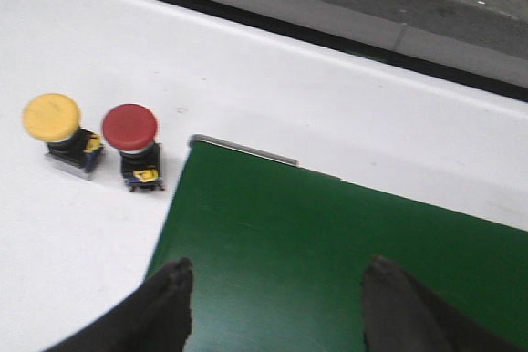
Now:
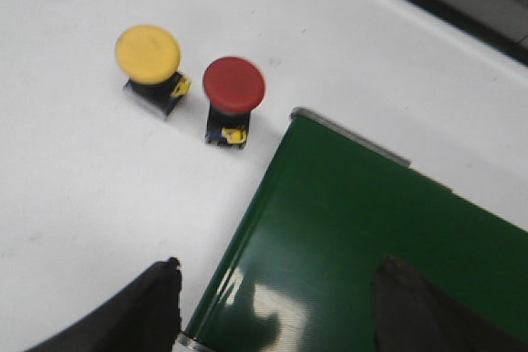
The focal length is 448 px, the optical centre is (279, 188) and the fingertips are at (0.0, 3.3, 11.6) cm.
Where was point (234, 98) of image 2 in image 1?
[130, 137]
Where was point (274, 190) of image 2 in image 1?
[183, 214]
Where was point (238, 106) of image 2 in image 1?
[134, 143]
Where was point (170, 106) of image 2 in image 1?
[91, 164]
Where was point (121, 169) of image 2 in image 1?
[55, 230]
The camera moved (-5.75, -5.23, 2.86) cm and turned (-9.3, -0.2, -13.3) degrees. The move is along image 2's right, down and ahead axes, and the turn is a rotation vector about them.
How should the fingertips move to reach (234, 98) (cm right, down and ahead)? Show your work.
Same point in image 1: (130, 137)
Lens distortion: small
Corrected for the turn = (130, 137) rotated by (9.3, 0.2, 13.3) degrees = (151, 27)
Disparity in x = 151 − 234 = -83 px
Pixels from centre = 151 − 279 = -128 px
Depth = (focal length × move right − pixels from centre × move ahead) ÷ disparity = (448 × (-5.75) − (-128) × 2.86) ÷ (-83) = (-2576 − (-366.08)) ÷ (-83) = -2209.92 ÷ (-83) = 26.6 cm
Right of the camera = (x − centre x) × depth ÷ focal length = (234 − 279) × 26.6 ÷ 448 = -2.7 cm
Down from the camera = (y − centre y) × depth ÷ focal length = (98 − 188) × 26.6 ÷ 448 = -5.3 cm
From the fingertips = (right, down, depth) − fingertips = (-2.7, -5.3, 26.6) − (0.0, 3.3, 11.6) = (-2.7, -8.6, 15.0) cm
Between the fingers? no
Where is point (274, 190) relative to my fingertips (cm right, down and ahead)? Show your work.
Same point in image 1: (183, 214)
Lens distortion: small
Corrected for the turn = (183, 214) rotated by (9.3, 0.2, 13.3) degrees = (189, 119)
Disparity in x = 189 − 274 = -85 px
Pixels from centre = 189 − 279 = -90 px
Depth = (focal length × move right − pixels from centre × move ahead) ÷ disparity = (448 × (-5.75) − (-90) × 2.86) ÷ (-85) = (-2576 − (-257.4)) ÷ (-85) = -2318.6 ÷ (-85) = 27.3 cm
Right of the camera = (x − centre x) × depth ÷ focal length = (274 − 279) × 27.3 ÷ 448 = -0.3 cm
Down from the camera = (y − centre y) × depth ÷ focal length = (190 − 188) × 27.3 ÷ 448 = 0.1 cm
From the fingertips = (right, down, depth) − fingertips = (-0.3, 0.1, 27.3) − (0.0, 3.3, 11.6) = (-0.3, -3.2, 15.7) cm
Between the fingers? no
